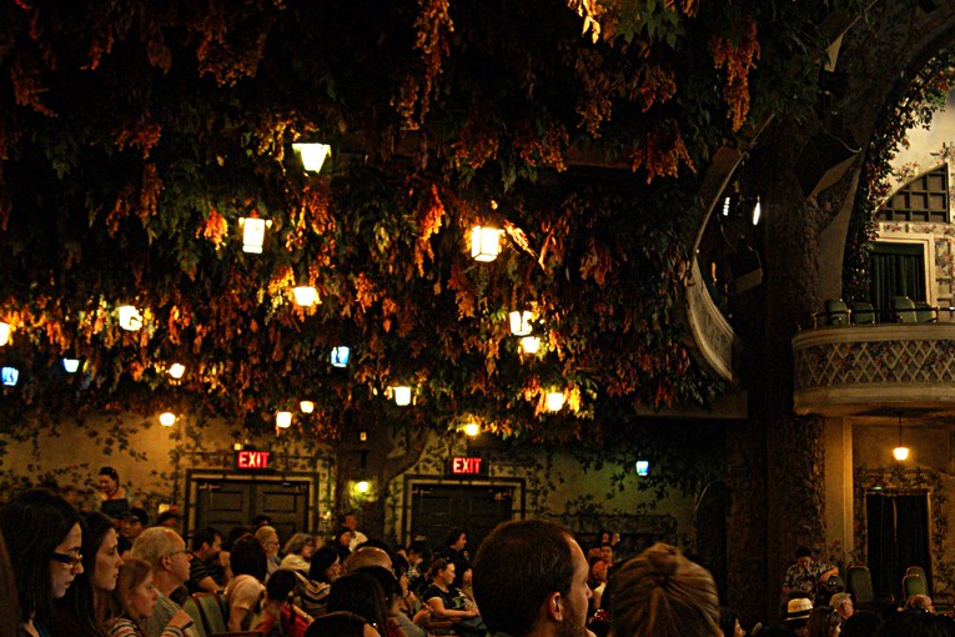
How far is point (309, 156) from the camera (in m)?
8.07
